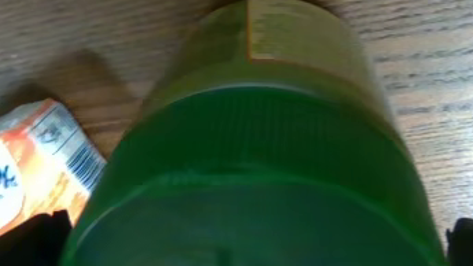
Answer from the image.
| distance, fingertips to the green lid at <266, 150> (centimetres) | 3.4 |
